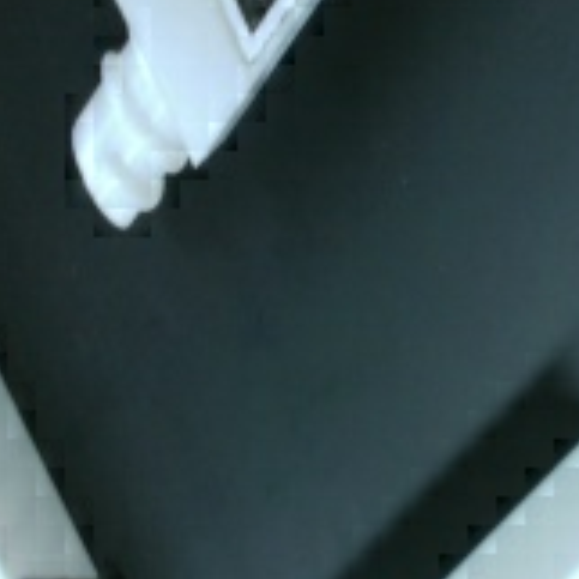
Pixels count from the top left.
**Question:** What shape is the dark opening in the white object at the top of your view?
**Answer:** The part of it in view comes to a V-shaped point.

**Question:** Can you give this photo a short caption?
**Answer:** White plastic piece over a dark surface

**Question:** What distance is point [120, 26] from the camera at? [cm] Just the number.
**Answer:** 16.7

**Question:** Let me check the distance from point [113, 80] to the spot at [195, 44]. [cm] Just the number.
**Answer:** 2.6

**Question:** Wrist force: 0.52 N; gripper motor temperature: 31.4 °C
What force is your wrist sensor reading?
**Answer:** 0.52 N

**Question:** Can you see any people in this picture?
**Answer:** No, none.

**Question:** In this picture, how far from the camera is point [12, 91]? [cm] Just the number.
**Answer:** 17.2

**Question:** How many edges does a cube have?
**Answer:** Twelve edges

